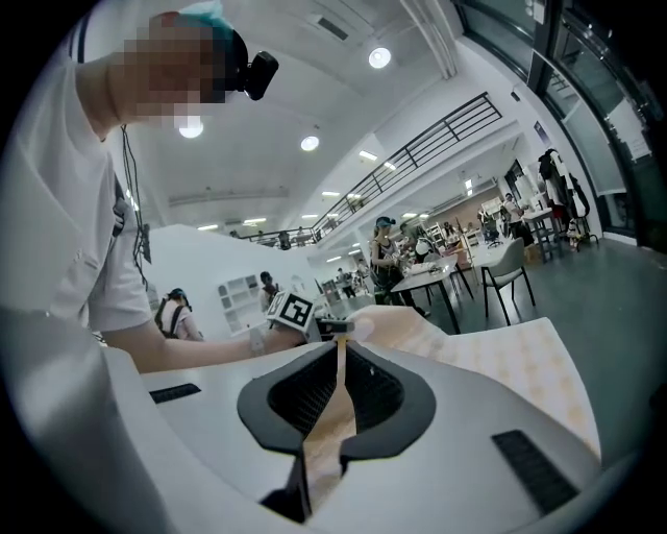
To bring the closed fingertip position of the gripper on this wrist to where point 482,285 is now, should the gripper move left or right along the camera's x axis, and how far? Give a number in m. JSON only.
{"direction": "right", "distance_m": 2.354}

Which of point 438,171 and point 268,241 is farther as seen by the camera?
point 268,241

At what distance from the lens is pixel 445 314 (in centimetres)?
190.4

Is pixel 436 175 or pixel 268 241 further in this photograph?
pixel 268 241

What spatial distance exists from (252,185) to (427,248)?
22.172ft

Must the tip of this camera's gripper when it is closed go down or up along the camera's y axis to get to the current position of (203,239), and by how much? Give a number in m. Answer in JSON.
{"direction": "up", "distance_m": 0.698}

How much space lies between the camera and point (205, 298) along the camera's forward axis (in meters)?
2.60

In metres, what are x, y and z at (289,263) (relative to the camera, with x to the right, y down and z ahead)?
(-1.475, -0.111, 4.391)

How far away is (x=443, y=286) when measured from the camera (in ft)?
4.19

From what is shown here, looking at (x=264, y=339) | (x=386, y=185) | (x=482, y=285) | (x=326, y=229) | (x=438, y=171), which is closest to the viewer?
(x=264, y=339)

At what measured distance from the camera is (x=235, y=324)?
9.356ft

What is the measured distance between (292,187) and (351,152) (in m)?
3.40

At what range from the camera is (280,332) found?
27.6 centimetres

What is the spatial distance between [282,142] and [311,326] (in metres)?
6.07

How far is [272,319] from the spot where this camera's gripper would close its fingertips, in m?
0.21

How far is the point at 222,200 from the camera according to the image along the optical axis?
535.1 centimetres

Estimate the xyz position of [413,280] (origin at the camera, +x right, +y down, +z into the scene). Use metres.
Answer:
(0.833, 0.147, 1.706)

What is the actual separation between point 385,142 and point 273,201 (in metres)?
5.68

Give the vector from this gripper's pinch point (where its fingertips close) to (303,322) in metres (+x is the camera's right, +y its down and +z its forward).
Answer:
(-0.062, 0.052, 0.176)

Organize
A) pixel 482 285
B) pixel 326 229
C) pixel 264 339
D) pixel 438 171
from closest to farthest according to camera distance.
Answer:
pixel 264 339
pixel 482 285
pixel 438 171
pixel 326 229

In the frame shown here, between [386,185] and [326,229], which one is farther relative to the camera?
[326,229]

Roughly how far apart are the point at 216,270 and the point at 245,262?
0.71m

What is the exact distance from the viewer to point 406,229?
11.227 feet

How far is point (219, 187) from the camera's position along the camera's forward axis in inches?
184.93

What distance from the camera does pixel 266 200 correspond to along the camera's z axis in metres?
6.79

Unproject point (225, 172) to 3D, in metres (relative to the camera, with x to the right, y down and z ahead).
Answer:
(-3.993, -3.291, 4.259)

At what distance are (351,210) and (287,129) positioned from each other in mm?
3438
